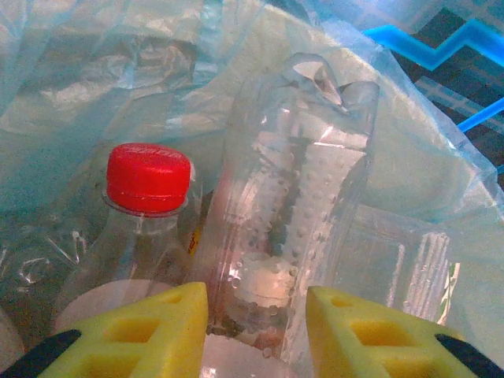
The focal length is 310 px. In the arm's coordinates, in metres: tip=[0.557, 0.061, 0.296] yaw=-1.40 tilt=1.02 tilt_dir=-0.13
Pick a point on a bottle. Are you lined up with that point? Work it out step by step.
Bottle: at (137, 259)
Where the gripper would land if lowered straight down: (249, 302)
Gap right in the image ≈ -0.034 m
Gap up in the image ≈ 0.015 m
Image right, in the arm's axes = (cos(yaw), sin(yaw)) = (cos(-1.40), sin(-1.40)) = (0.170, -0.985)
Image up, in the arm's axes = (-sin(yaw), cos(yaw)) = (0.985, 0.170)
Move = gap right × image right + gap up × image up = -0.034 × (0.170, -0.985) + 0.015 × (0.985, 0.170) = (0.009, 0.036) m
Goal = tip + move = (0.557, 0.061) + (0.009, 0.036) = (0.566, 0.097) m
Distance to move = √(0.009² + 0.036²) = 0.037 m
Lined up (within 0.02 m)? 0.037 ≥ 0.02, so no
